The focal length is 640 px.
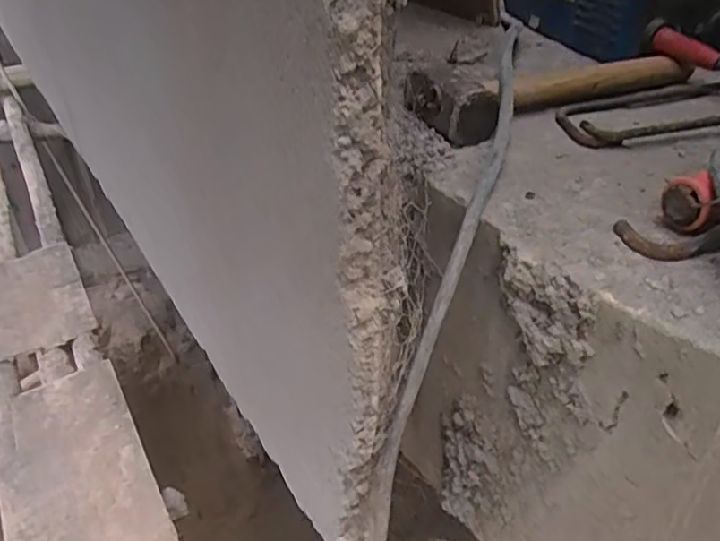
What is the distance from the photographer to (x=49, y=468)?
5.587 feet

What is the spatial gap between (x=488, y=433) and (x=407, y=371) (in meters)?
0.122

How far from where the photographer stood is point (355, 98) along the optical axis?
332 mm

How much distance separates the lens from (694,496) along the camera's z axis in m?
0.374

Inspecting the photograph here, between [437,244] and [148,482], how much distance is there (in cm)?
139.7

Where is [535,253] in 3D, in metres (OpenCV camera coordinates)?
(0.114, -0.011, 0.415)

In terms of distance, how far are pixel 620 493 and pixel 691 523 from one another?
0.052m

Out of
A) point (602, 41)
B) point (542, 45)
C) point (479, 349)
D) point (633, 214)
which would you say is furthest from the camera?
point (542, 45)

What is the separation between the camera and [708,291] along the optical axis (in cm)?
36.9

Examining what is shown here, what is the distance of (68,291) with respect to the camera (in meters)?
2.253

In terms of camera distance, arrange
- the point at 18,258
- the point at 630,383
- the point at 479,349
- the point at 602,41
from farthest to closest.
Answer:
1. the point at 18,258
2. the point at 602,41
3. the point at 479,349
4. the point at 630,383

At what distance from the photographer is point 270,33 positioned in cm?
92.1

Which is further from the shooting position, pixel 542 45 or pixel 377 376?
pixel 542 45

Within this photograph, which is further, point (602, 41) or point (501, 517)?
point (602, 41)

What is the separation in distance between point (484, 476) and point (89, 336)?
1.817m

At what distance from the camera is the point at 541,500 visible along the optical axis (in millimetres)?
513

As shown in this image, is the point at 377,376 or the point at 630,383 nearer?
the point at 630,383

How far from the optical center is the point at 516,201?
0.462 metres

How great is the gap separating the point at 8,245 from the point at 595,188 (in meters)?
2.439

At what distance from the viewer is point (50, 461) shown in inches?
67.54

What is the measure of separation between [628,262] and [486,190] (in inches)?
4.31

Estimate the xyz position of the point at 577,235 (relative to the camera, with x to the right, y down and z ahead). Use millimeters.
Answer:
(144, -23, 424)

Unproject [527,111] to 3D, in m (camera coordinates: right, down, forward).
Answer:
(0.153, -0.145, 0.582)
